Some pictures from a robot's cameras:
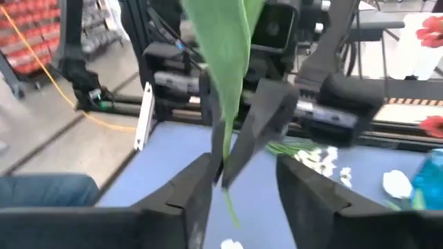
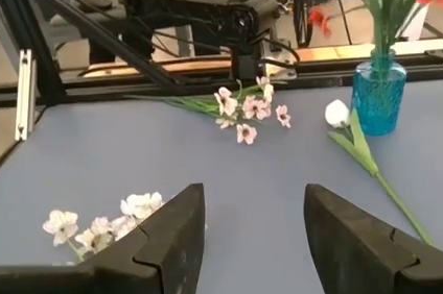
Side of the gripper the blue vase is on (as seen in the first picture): right
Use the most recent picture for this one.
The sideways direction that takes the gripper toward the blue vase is right.
